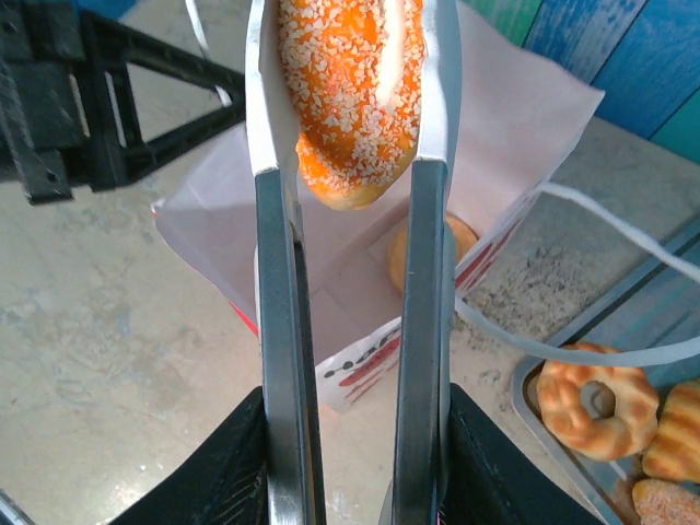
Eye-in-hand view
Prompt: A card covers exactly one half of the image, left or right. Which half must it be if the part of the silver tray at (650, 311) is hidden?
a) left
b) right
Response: b)

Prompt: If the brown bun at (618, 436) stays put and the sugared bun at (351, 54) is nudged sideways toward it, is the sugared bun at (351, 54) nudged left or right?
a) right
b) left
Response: a)

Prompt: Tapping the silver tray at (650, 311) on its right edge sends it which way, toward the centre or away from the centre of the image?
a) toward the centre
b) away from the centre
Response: a)

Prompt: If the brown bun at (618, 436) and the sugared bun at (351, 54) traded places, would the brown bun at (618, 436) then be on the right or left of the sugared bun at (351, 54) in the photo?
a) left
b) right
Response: a)

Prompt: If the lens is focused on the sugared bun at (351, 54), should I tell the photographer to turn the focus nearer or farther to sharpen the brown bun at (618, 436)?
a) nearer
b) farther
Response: b)

